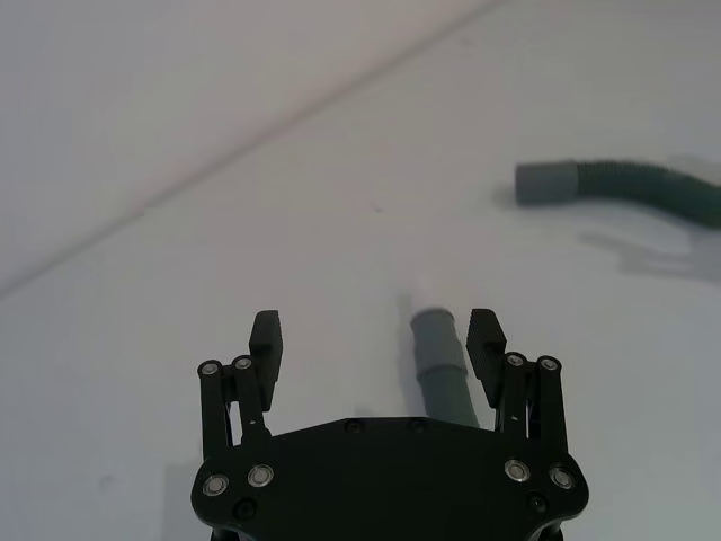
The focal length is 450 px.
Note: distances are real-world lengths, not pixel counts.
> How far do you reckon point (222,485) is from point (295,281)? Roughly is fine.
27cm.
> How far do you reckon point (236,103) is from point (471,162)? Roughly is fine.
25cm.
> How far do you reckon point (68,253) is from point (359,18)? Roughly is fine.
38cm.
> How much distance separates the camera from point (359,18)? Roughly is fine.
47cm.
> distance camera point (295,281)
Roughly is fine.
37cm.
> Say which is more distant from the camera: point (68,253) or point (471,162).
Point (471,162).
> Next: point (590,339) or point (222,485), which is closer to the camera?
Point (222,485).
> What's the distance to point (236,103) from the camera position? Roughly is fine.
43cm.
